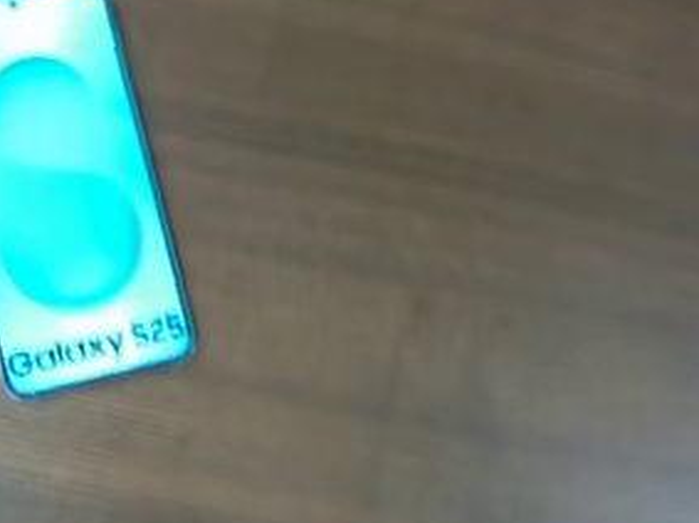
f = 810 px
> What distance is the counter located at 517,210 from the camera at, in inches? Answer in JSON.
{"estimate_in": 13.7}
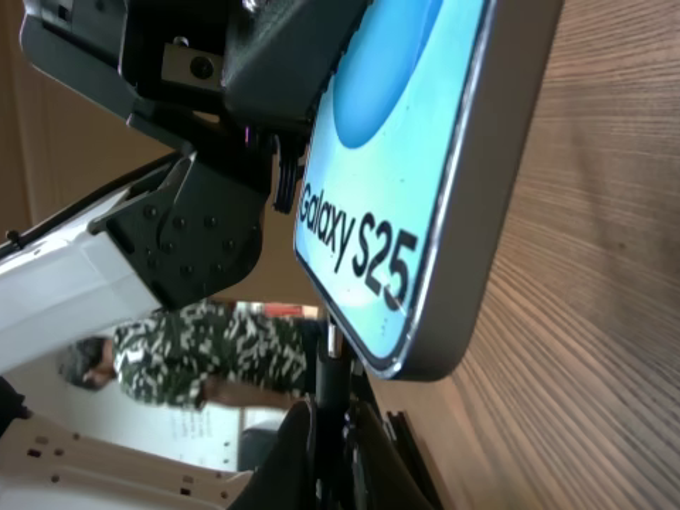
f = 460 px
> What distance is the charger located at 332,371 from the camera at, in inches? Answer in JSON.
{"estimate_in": 3.5}
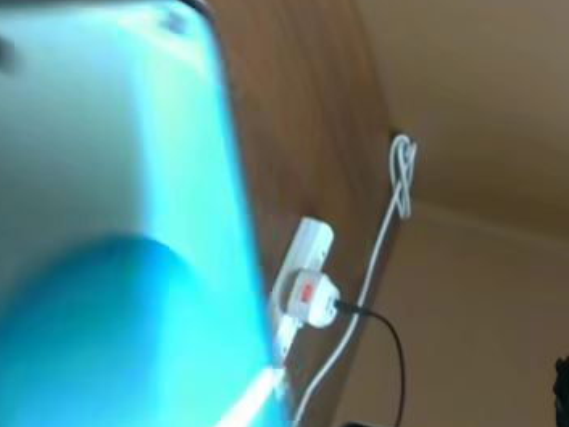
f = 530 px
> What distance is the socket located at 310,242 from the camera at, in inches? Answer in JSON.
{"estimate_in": 21.1}
